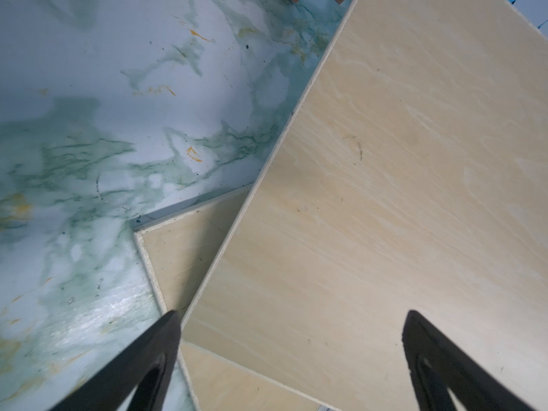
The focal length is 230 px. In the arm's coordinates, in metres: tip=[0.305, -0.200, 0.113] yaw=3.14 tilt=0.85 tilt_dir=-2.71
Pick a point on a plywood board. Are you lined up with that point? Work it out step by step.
Plywood board: at (428, 196)
Going straight down, the gripper lands at: (191, 256)
Error right in the image: about 0.148 m
Error up in the image: about 0.033 m
Image right, in the arm's axes = (cos(yaw), sin(yaw)) = (cos(3.14), sin(3.14)) = (-1.000, 0.002)
Image up, in the arm's axes = (-sin(yaw), cos(yaw)) = (-0.002, -1.000)
Move = error right * image right + error up * image up = 0.148 * (-1.000, 0.002) + 0.033 * (-0.002, -1.000) = (-0.148, -0.033) m
New position = tip + move = (0.305, -0.200) + (-0.148, -0.033) = (0.157, -0.233) m
Length of the move = sqrt((-0.148)^2 + (-0.033)^2) = 0.152 m
Lined up (within 0.02 m)? 0.152 >= 0.02, so no
